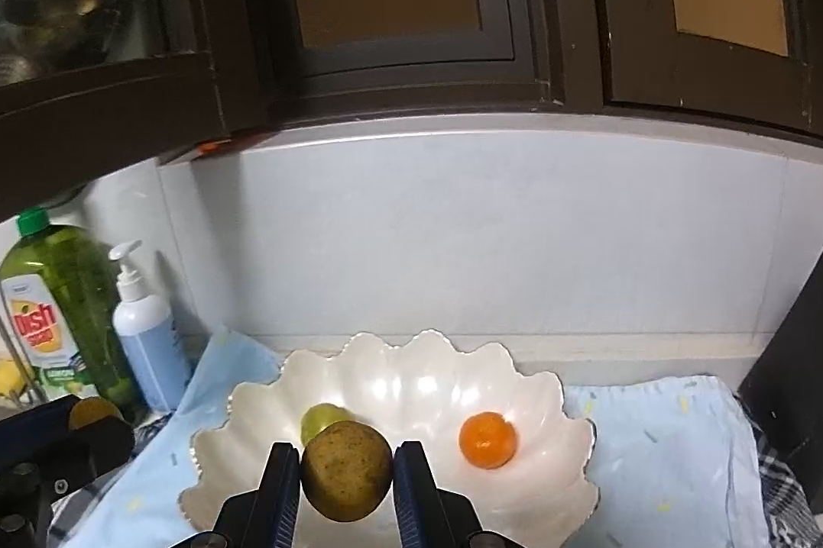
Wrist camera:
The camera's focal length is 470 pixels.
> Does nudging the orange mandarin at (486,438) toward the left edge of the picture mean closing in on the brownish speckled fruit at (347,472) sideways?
yes
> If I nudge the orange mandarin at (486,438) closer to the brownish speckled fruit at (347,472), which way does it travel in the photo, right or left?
left
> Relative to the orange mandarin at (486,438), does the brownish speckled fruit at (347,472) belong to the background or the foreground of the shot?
the foreground
